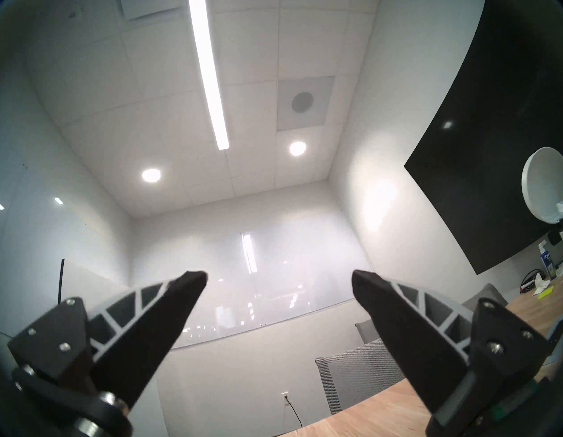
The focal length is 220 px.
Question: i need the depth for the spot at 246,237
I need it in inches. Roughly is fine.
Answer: Roughly 115 in from the viewpoint.

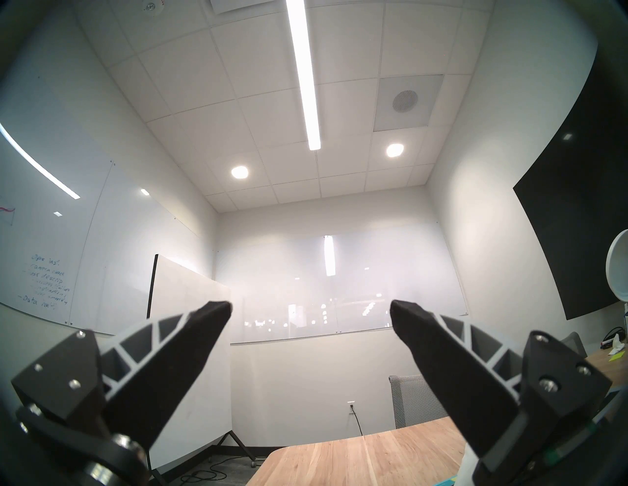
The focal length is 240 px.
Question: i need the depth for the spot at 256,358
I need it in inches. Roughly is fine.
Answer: Roughly 103 in from the viewpoint.

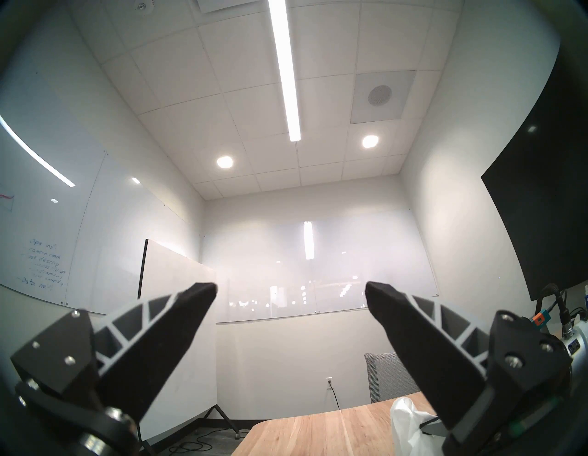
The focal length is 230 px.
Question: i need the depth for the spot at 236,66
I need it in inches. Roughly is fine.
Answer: Roughly 68 in from the viewpoint.

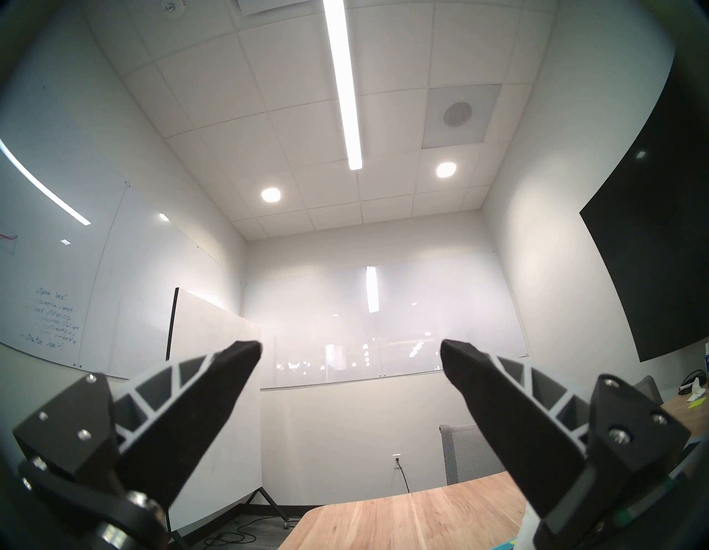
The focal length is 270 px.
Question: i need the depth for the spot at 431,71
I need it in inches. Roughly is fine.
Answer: Roughly 69 in from the viewpoint.

